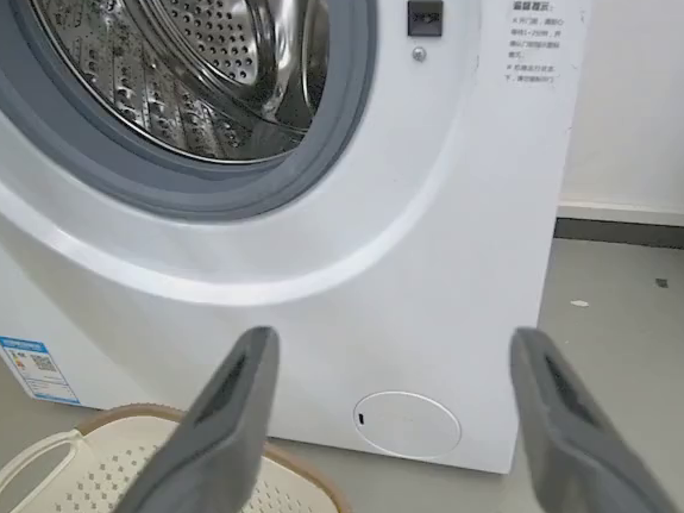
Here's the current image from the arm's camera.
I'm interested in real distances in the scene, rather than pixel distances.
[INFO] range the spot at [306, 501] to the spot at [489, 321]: 22.9 centimeters
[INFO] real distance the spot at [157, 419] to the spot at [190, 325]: 9.7 centimeters
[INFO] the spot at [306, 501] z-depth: 51.0 centimeters
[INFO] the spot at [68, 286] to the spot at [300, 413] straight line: 27.1 centimeters
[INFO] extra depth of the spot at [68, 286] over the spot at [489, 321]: 12.2 centimeters
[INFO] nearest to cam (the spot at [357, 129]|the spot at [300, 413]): the spot at [357, 129]
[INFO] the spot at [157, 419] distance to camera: 56.6 centimeters
